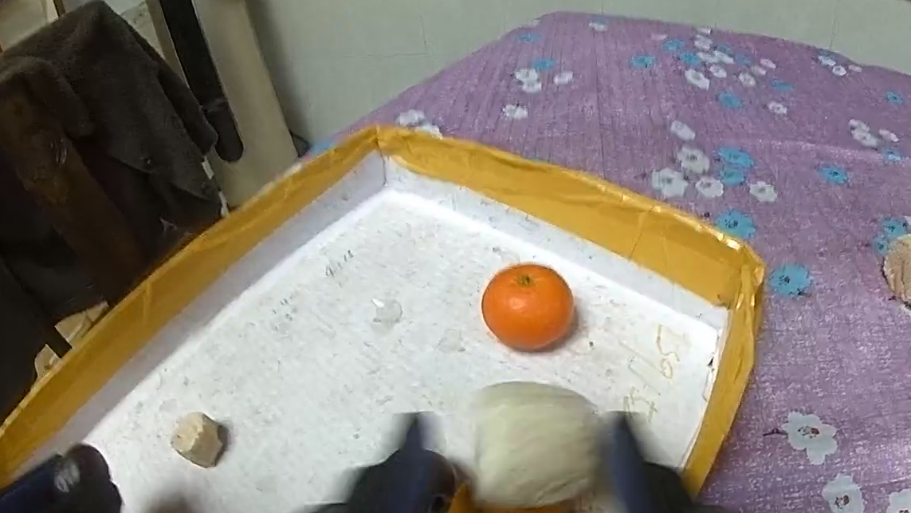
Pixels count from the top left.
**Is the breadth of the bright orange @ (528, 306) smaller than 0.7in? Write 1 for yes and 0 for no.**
0

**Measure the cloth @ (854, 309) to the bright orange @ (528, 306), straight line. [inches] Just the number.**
6.0

